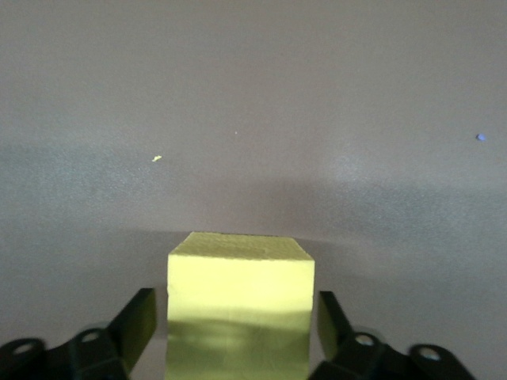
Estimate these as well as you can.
Before approaching the yellow cube located at (239, 304), the arm must first move 0.4 cm right and 2.1 cm up.
